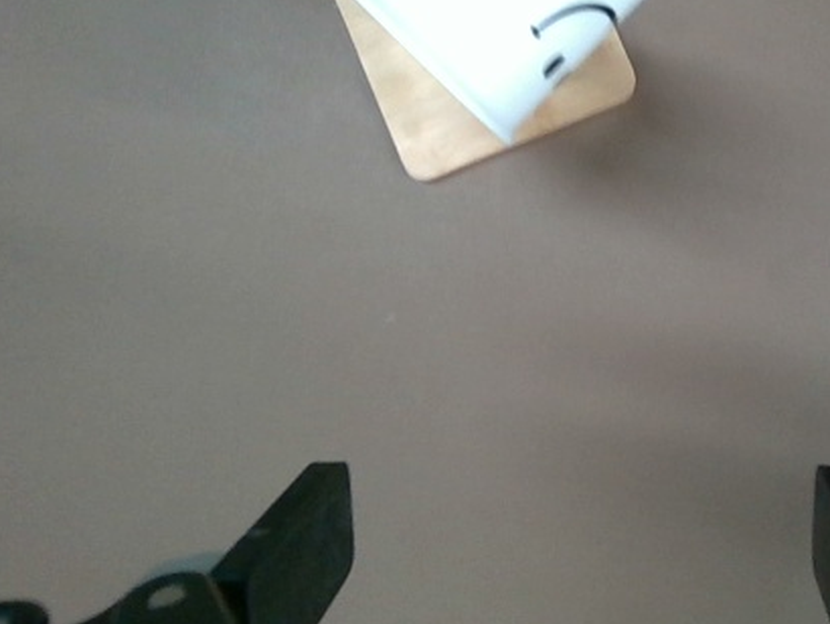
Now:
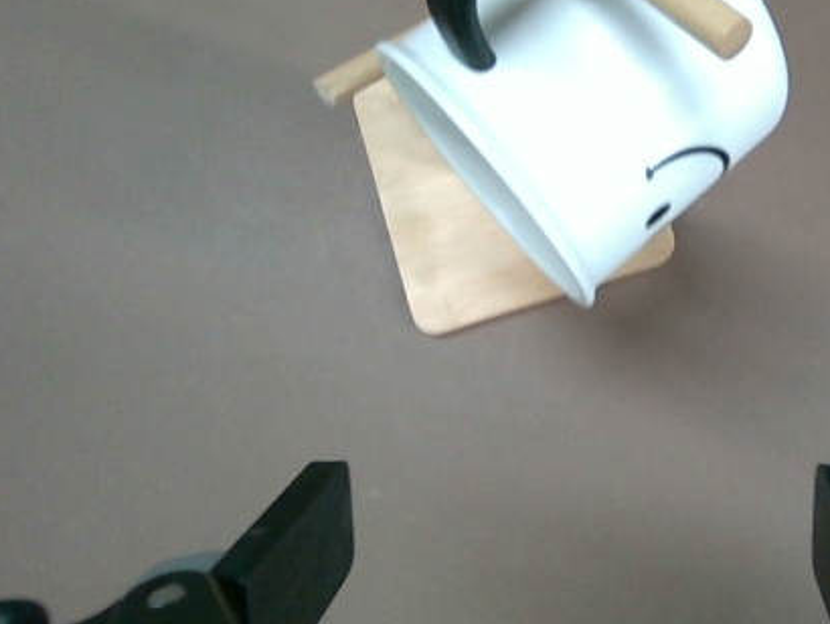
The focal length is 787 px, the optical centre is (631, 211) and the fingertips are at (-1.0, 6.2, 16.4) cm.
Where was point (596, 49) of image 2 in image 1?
out of view
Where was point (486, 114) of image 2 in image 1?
out of view
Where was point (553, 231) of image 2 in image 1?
[462, 94]
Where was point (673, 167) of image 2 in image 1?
[559, 24]
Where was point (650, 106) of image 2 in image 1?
out of view
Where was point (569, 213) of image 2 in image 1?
[470, 72]
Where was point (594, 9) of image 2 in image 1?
out of view
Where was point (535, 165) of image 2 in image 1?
[435, 35]
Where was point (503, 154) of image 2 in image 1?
[407, 32]
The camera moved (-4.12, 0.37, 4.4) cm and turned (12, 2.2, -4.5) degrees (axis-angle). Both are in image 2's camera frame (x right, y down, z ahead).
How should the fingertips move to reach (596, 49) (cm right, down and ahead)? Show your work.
In image 1: out of view, so can't triangulate
Depth ≈ 19.6 cm
Right of the camera = (x - centre x) * depth / focal length = (596 - 631) * 19.6 / 787 = -0.9 cm
Down from the camera = (y - centre y) * depth / focal length = (49 - 211) * 19.6 / 787 = -4.0 cm
From the fingertips = (right, down, depth) - fingertips = (-0.9, -4.0, 19.6) - (-1.0, 6.2, 16.4) = (0.1, -10.2, 3.2) cm
Between the fingers? no
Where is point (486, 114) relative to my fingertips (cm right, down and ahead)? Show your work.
In image 1: out of view, so can't triangulate
Depth ≈ 18.9 cm
Right of the camera = (x - centre x) * depth / focal length = (486 - 631) * 18.9 / 787 = -3.5 cm
Down from the camera = (y - centre y) * depth / focal length = (114 - 211) * 18.9 / 787 = -2.3 cm
From the fingertips = (right, down, depth) - fingertips = (-3.5, -2.3, 18.9) - (-1.0, 6.2, 16.4) = (-2.5, -8.5, 2.5) cm
Between the fingers? no
